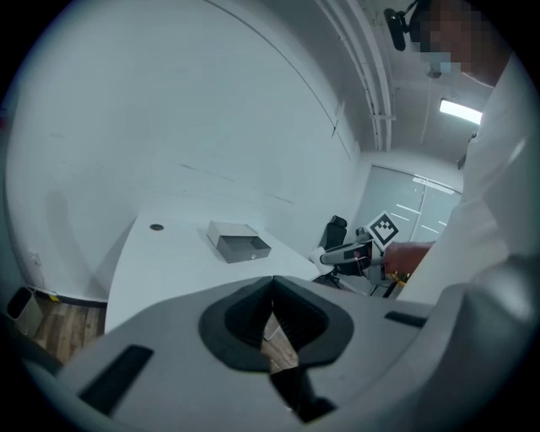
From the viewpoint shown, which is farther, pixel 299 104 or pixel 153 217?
pixel 299 104

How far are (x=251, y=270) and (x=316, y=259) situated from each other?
27.6 cm

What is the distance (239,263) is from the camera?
0.47 m

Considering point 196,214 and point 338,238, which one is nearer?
point 196,214

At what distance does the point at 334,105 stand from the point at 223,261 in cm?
181.7

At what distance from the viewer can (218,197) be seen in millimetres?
708

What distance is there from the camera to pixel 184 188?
570 millimetres

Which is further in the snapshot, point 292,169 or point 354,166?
point 354,166

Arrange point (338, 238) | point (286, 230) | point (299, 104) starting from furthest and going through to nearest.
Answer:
point (338, 238) → point (286, 230) → point (299, 104)

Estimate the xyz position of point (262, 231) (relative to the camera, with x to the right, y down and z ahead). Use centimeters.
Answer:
(-6.1, 13.1, 97.6)

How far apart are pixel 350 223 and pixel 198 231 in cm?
233.6

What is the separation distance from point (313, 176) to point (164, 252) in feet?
4.24

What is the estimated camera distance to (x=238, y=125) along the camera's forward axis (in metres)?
0.63

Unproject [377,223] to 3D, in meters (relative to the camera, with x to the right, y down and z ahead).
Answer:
(0.226, 0.018, 0.224)

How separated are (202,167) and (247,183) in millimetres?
293

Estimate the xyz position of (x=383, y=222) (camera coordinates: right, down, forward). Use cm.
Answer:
(23.9, 1.6, 21.9)

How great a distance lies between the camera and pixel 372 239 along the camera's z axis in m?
0.22

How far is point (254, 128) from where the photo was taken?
692mm

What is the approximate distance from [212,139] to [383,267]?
834 millimetres

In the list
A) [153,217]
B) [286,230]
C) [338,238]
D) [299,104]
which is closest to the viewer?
[153,217]

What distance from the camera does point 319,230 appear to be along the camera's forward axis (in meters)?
1.76

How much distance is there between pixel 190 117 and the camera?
463mm

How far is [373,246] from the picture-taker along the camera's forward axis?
0.706 ft
